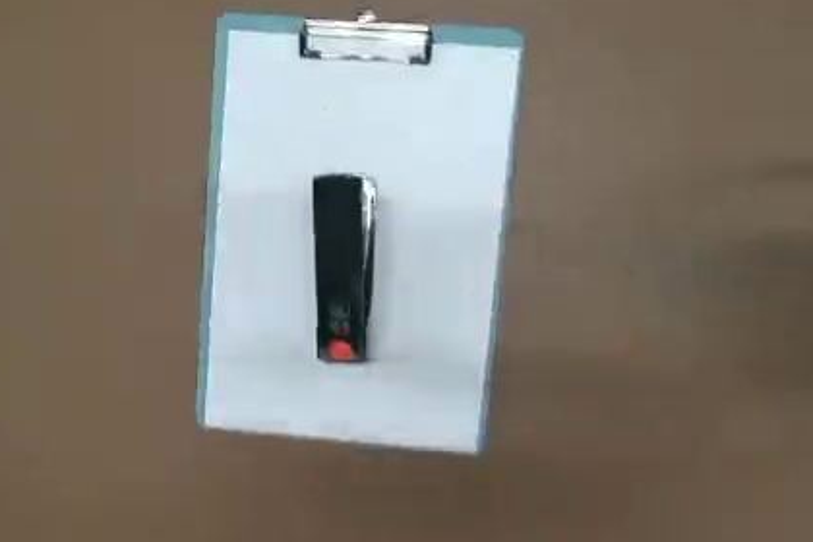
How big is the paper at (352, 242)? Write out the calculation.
Actual size ≈ 31.3 cm
Opposite edges: (335, 440), (372, 16)
Size in the image = √((372 - 335)² + (440 - 16)²) = 426 px
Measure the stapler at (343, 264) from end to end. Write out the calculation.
Actual size ≈ 12.7 cm
Opposite edges: (343, 175), (343, 361)
Size in the image = 361 - 175 = 186 px
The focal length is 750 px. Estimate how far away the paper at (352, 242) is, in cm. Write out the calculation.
Depth = focal length × actual size / size in the image = 750 × 31.3 / 426 = 55.1 cm
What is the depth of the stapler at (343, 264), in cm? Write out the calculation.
Depth = focal length × actual size / size in the image = 750 × 12.7 / 186 = 51.2 cm
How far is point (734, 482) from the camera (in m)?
0.558
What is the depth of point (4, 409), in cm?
59.8
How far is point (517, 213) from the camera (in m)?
0.544
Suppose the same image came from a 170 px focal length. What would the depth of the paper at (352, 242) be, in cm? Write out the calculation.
Depth = focal length × actual size / size in the image = 170 × 31.3 / 426 = 12.5 cm
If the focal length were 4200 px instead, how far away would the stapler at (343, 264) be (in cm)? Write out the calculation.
Depth = focal length × actual size / size in the image = 4200 × 12.7 / 186 = 286.8 cm
